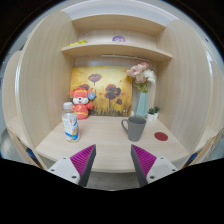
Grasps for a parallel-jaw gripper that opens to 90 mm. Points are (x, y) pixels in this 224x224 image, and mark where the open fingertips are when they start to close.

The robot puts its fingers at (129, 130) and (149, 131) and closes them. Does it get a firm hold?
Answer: No

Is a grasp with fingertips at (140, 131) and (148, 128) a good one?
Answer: No

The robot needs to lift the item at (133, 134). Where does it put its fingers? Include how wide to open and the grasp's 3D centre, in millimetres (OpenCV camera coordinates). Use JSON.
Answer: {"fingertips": [[125, 126], [144, 131]], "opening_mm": 90, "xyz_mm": [100, 76, 372]}

